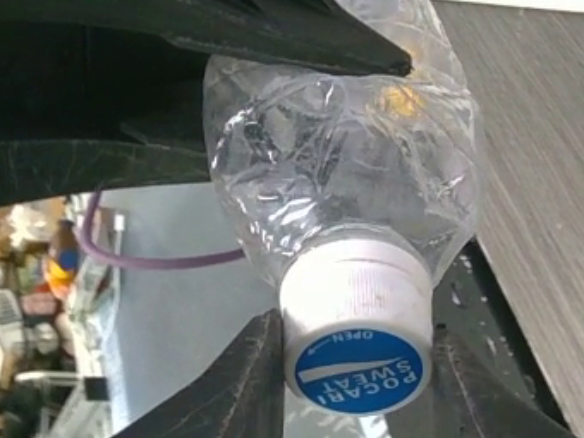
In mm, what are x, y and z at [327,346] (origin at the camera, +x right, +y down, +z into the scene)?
(7, 23, 134)

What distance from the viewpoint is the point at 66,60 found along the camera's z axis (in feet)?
0.717

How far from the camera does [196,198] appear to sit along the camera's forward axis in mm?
712

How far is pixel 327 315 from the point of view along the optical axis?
0.440 ft

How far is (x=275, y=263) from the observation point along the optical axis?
0.165m

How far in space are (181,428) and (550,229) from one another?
30.7cm

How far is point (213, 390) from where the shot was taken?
10.4cm

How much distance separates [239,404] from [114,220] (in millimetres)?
794

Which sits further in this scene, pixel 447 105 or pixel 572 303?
pixel 572 303

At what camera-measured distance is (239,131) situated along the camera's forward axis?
189 mm

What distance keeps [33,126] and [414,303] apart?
0.128 m

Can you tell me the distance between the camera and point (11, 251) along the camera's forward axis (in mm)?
3119

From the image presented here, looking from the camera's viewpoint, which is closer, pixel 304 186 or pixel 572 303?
pixel 304 186

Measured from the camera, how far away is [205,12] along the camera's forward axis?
7.48 inches

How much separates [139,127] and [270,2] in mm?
51

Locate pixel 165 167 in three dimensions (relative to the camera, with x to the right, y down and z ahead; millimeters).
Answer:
(-35, -14, 216)

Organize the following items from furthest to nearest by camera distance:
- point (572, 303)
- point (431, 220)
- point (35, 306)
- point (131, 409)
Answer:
point (35, 306) → point (131, 409) → point (572, 303) → point (431, 220)

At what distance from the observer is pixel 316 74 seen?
7.58 inches

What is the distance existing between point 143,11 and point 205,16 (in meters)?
0.015

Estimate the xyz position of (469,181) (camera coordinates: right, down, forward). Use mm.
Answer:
(43, -9, 176)

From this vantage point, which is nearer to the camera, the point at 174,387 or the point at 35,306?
the point at 174,387

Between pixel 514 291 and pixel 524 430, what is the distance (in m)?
0.304

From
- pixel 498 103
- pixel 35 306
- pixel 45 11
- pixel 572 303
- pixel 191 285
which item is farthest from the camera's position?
pixel 35 306
